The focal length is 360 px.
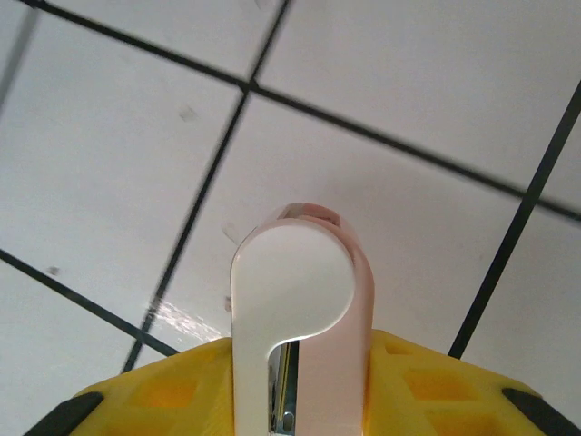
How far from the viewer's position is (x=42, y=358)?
0.14 metres

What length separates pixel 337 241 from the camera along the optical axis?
0.223 feet

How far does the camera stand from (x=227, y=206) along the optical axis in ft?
0.42

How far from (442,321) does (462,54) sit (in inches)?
3.38

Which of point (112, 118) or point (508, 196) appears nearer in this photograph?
point (508, 196)

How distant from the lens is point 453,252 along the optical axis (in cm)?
11.4

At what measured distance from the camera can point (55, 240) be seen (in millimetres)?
141

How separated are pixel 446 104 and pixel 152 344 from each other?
0.13 m

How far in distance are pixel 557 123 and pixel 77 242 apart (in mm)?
173

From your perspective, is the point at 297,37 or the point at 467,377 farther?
the point at 297,37

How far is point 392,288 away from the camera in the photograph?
11.7 cm

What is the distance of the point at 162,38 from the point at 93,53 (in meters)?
0.03

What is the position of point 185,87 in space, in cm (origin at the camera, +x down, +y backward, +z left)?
(-5.0, -13.3, 3.9)

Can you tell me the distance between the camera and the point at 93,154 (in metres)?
0.14

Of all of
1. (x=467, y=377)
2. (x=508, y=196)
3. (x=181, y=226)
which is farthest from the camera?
(x=181, y=226)

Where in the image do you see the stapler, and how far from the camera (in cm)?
(295,300), 6.9 cm

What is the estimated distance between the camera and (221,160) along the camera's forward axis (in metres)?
0.13

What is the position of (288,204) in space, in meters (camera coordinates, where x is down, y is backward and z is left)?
(-0.006, -0.123, 0.001)
